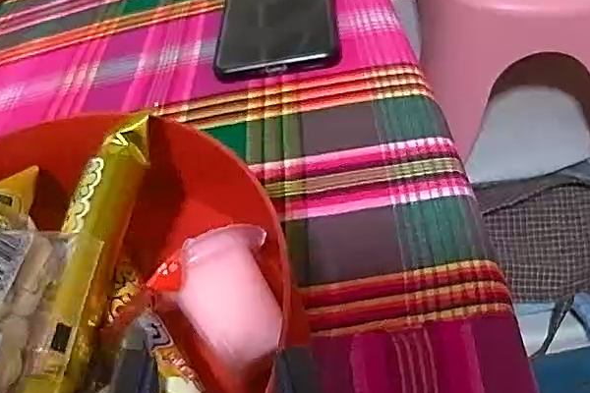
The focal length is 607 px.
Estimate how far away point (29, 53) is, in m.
0.469
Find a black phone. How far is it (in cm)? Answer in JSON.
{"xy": [279, 14], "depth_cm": 37.8}
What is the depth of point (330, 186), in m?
0.270
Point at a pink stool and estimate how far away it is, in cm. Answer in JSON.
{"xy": [519, 24], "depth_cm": 43.7}
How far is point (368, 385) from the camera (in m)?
0.199
